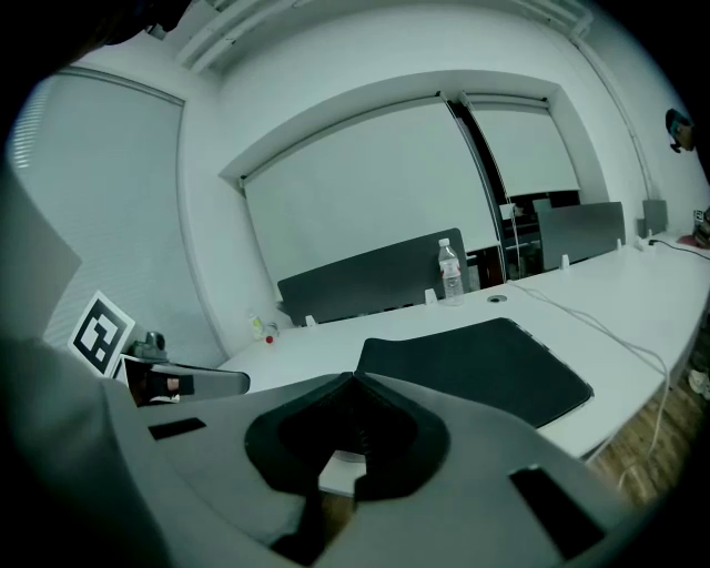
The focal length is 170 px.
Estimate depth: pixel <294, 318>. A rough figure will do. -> Roughly 78 cm from the viewpoint.
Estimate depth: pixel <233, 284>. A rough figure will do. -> Roughly 76 cm from the viewpoint.
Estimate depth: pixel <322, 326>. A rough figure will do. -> Roughly 72 cm from the viewpoint.
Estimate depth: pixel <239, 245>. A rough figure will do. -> Roughly 84 cm from the viewpoint.
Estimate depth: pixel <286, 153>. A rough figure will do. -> Roughly 76 cm from the viewpoint.
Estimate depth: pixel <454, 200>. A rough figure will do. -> Roughly 66 cm from the viewpoint.
